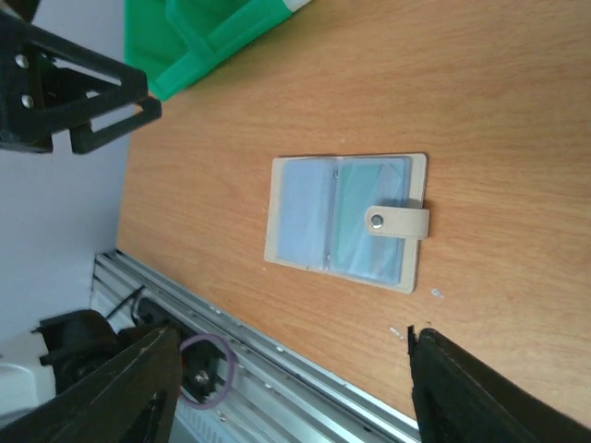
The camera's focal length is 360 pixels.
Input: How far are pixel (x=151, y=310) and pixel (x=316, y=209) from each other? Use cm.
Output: About 32.5 cm, straight-line.
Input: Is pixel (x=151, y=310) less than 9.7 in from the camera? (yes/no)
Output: No.
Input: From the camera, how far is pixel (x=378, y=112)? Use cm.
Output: Looks like 29.5 cm.
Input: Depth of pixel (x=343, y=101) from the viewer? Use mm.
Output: Maybe 319 mm.
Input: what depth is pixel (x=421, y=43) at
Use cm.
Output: Estimated at 27.2 cm.
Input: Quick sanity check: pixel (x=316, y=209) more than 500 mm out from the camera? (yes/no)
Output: No.
